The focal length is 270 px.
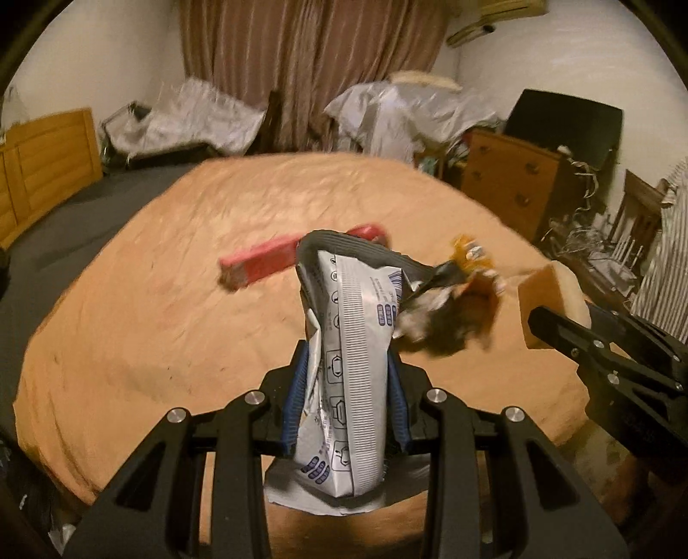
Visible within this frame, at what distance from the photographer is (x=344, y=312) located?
0.340 feet

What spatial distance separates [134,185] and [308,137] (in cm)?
172.1

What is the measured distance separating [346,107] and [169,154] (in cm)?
143.3

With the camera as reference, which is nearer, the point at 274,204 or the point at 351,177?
the point at 274,204

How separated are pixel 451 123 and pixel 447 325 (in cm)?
197.8

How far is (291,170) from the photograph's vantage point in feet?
3.108

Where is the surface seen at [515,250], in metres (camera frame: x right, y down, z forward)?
(0.404, -0.080, 0.534)

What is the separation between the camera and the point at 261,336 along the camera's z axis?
11.11 inches

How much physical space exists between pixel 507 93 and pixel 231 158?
6.804 feet

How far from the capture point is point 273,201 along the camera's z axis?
2.115 feet

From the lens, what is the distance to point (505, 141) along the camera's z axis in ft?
3.824

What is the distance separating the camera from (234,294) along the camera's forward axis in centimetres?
33.4

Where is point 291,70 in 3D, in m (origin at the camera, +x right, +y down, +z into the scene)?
(-0.476, -1.863, 1.703)

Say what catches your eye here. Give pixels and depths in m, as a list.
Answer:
- upright silver wrapper [357,370]: 0.095 m

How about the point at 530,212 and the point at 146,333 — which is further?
the point at 530,212

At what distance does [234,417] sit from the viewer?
65mm

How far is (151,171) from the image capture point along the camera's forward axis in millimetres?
991

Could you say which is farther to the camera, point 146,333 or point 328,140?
point 328,140
